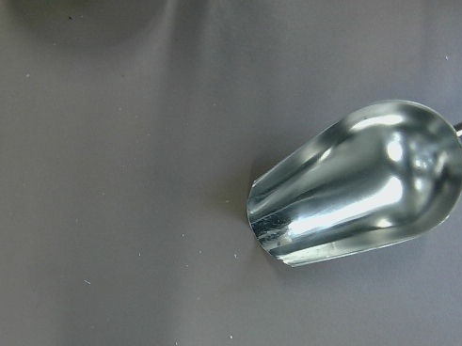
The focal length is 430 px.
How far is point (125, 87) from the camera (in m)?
0.35
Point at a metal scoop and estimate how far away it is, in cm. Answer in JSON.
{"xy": [356, 184], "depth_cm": 31.2}
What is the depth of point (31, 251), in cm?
34.9
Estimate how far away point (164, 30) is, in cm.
35.1
